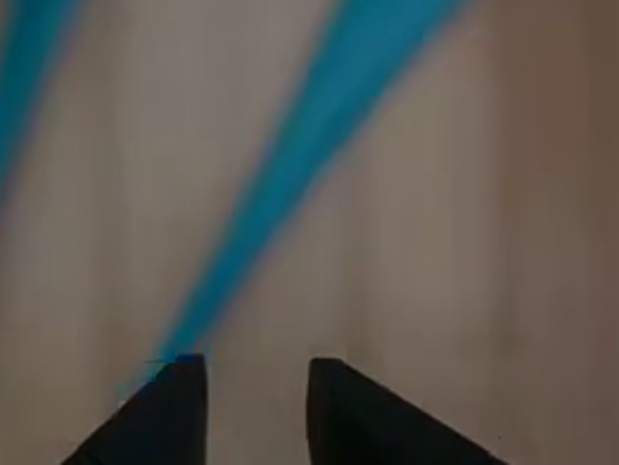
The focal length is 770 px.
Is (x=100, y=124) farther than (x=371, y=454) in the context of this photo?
Yes

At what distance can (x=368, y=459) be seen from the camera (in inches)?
3.18

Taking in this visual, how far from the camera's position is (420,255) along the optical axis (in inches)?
5.05

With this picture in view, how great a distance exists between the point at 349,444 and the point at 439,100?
0.066 m

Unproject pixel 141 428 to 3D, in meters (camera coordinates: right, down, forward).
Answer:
(-0.018, 0.020, 0.077)

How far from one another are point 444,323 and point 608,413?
0.031 m

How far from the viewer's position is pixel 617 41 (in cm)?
13.4

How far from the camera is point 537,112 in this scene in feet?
0.434

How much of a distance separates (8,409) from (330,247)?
59 millimetres

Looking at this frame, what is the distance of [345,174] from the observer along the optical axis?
5.03 inches

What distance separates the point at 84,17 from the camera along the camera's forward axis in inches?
4.83

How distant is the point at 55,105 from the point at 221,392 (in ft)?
0.177

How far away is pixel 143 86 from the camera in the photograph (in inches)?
4.87

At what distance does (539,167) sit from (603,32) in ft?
0.080

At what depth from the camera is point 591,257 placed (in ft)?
0.433

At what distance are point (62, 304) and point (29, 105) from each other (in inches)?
1.30

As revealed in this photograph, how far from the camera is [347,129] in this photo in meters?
0.129

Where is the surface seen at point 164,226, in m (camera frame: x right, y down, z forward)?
(-0.024, -0.001, 0.123)

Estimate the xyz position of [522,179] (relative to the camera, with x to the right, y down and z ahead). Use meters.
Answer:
(0.034, -0.008, 0.131)

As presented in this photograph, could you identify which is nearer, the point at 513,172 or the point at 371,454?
the point at 371,454
